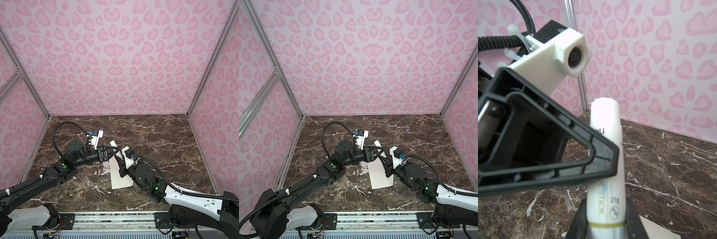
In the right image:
Prompt: How far is it from the fingertips to the white glue stick at (606, 119)?
Response: 0.050 m

